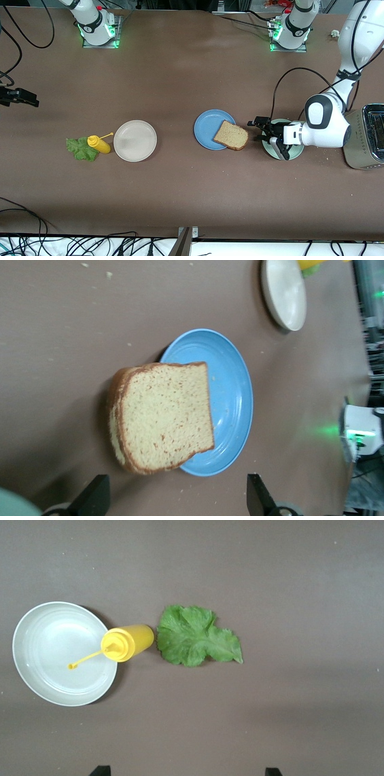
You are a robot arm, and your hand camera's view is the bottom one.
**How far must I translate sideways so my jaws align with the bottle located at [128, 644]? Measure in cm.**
left: 9.6

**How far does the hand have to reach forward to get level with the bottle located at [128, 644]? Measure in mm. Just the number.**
207

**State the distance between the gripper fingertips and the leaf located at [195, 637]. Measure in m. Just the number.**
0.353

